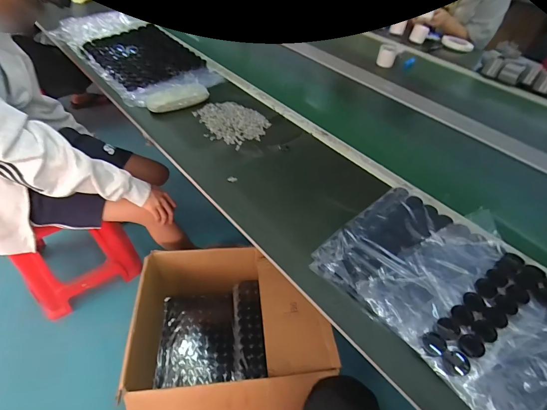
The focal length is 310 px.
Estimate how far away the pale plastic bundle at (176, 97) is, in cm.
81.5
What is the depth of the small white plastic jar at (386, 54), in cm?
110.4
